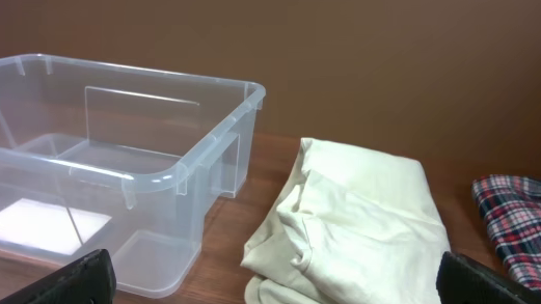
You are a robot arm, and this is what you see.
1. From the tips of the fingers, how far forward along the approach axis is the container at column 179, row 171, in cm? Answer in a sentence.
In the pointing direction, the distance still to close between the jaws and the container at column 179, row 171 is 14.6 cm.
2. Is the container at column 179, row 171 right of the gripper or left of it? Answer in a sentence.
With respect to the fingers, the container at column 179, row 171 is located on the left.
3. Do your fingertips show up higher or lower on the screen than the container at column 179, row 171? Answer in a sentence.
The fingertips are lower in the 2D image.
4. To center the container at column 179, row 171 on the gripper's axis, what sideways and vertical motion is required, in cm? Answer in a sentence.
It's 7.9 cm left and 5.1 cm down in the gripper's frame.
